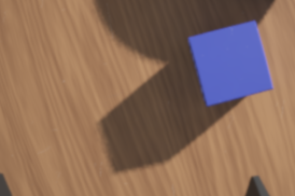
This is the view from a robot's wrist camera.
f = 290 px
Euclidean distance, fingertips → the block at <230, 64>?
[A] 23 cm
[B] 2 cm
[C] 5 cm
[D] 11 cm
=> [D] 11 cm
